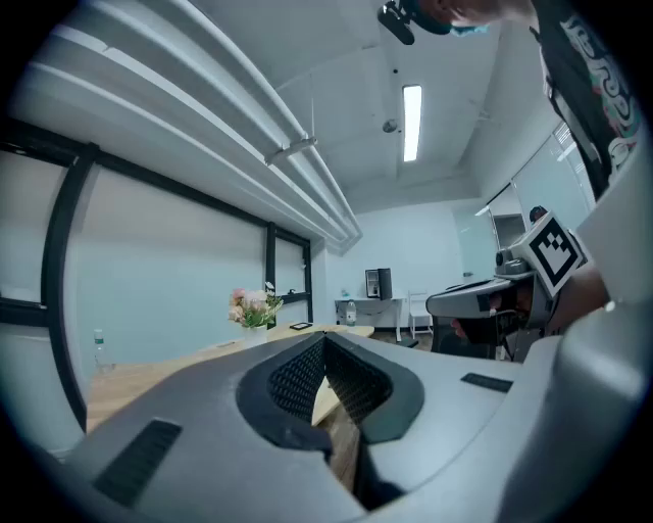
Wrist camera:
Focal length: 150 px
Do you have the flowers in sight? Yes or no?

Yes.

Of the spot at pixel <322, 398> and the spot at pixel <262, 258>, is the latter farther from the camera? Yes or no?

Yes.

What's the range from the camera to the spot at pixel <341, 323>? Roughly is fine. Tell me briefly.

2.8 metres, roughly.

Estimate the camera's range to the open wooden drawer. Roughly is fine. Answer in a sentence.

There isn't an open wooden drawer in this view.

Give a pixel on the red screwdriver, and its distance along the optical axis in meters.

I don't see a red screwdriver.

